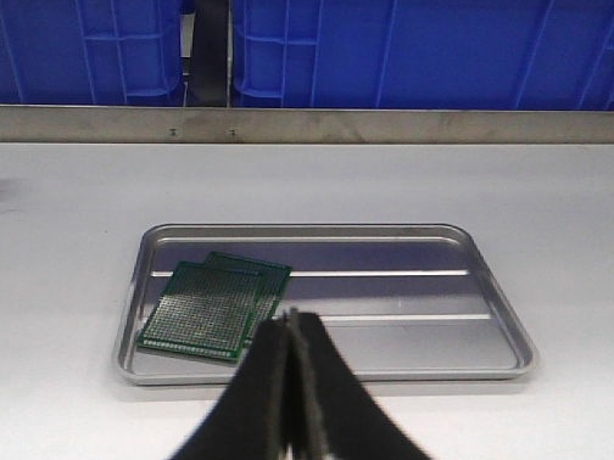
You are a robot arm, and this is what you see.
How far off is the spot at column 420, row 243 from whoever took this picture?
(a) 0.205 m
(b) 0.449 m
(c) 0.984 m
(b) 0.449 m
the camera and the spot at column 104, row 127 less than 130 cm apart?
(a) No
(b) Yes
(b) Yes
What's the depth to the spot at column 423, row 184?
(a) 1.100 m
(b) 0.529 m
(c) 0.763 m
(b) 0.529 m
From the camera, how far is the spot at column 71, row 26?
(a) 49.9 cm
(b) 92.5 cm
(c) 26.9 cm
(a) 49.9 cm
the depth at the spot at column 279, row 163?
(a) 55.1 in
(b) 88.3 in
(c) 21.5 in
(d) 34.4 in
(c) 21.5 in
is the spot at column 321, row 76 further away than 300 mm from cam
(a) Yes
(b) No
(a) Yes
